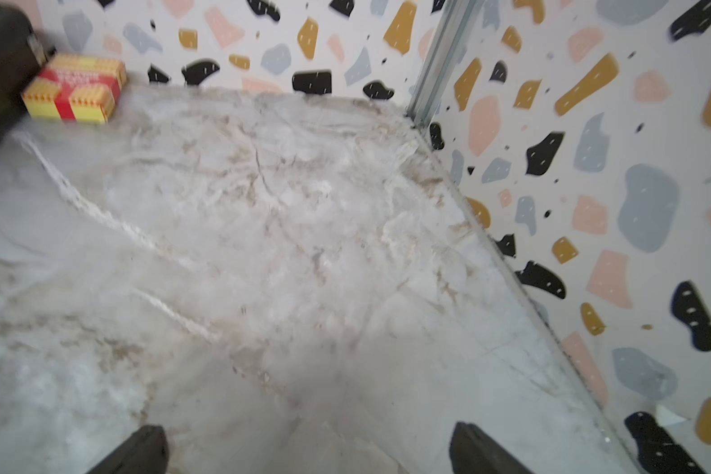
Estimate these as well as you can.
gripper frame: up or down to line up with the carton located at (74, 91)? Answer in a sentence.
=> It's up in the gripper's frame.
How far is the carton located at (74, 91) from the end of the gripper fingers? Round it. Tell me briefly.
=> My estimate: 37 centimeters.
